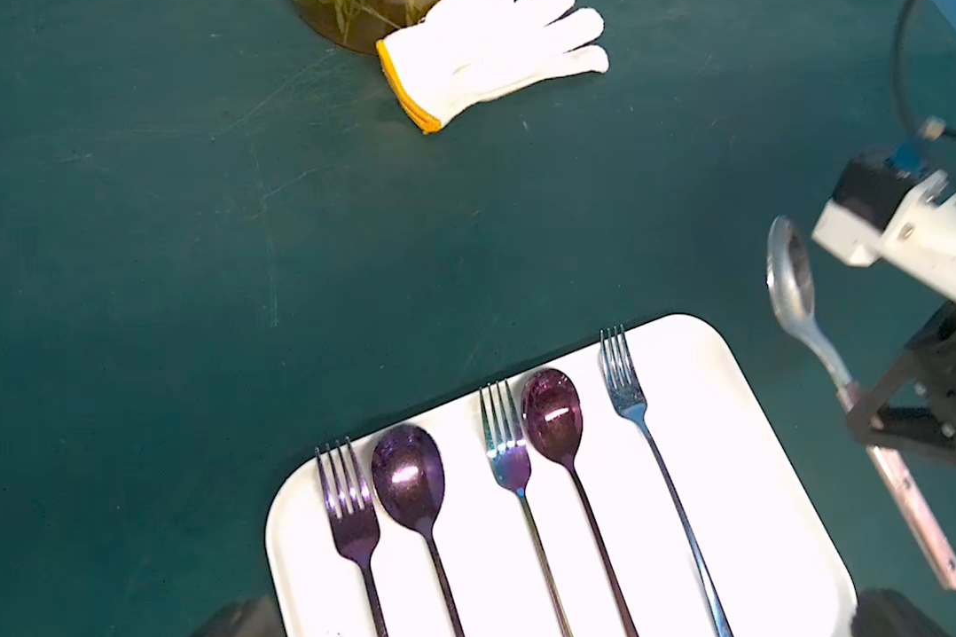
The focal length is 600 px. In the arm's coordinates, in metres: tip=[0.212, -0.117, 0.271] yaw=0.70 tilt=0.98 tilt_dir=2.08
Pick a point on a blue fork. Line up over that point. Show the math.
Blue fork: pixel (625, 388)
Going straight down, the gripper lands at: (433, 598)
Offset right in the image ≈ 0.112 m
Offset up in the image ≈ 0.112 m
Image right, in the arm's axes = (cos(yaw), sin(yaw)) = (cos(0.70), sin(0.70)) = (0.765, 0.644)
Image up, in the arm's axes = (-sin(yaw), cos(yaw)) = (-0.644, 0.765)
Move = offset right × image right + offset up × image up = 0.112 × (0.765, 0.644) + 0.112 × (-0.644, 0.765) = (0.014, 0.158) m
Target = tip + move = (0.212, -0.117) + (0.014, 0.158) = (0.226, 0.041) m
Distance to move = √(0.014² + 0.158²) = 0.159 m
Lined up before moving (within 0.02 m)? 0.159 ≥ 0.02, so no
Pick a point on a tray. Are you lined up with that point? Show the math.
Tray: pixel (767, 519)
Going straight down, the gripper lands at: (433, 598)
Offset right in the image ≈ 0.207 m
Offset up in the image ≈ 0.041 m
Image right, in the arm's axes = (cos(yaw), sin(yaw)) = (cos(0.70), sin(0.70)) = (0.765, 0.644)
Image up, in the arm's axes = (-sin(yaw), cos(yaw)) = (-0.644, 0.765)
Move = offset right × image right + offset up × image up = 0.207 × (0.765, 0.644) + 0.041 × (-0.644, 0.765) = (0.132, 0.165) m
Target = tip + move = (0.212, -0.117) + (0.132, 0.165) = (0.344, 0.048) m
Distance to move = √(0.132² + 0.165²) = 0.211 m
Lined up (within 0.02 m)? 0.211 ≥ 0.02, so no
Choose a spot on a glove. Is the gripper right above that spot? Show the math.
Glove: pixel (491, 44)
Going straight down, the gripper lands at: (433, 598)
Offset right in the image ≈ 0.006 m
Offset up in the image ≈ 0.350 m
Image right, in the arm's axes = (cos(yaw), sin(yaw)) = (cos(0.70), sin(0.70)) = (0.765, 0.644)
Image up, in the arm's axes = (-sin(yaw), cos(yaw)) = (-0.644, 0.765)
Move = offset right × image right + offset up × image up = 0.006 × (0.765, 0.644) + 0.350 × (-0.644, 0.765) = (-0.221, 0.272) m
Target = tip + move = (0.212, -0.117) + (-0.221, 0.272) = (-0.009, 0.155) m
Distance to move = √((-0.221)² + 0.272²) = 0.350 m
Lined up (within 0.02 m)? 0.350 ≥ 0.02, so no
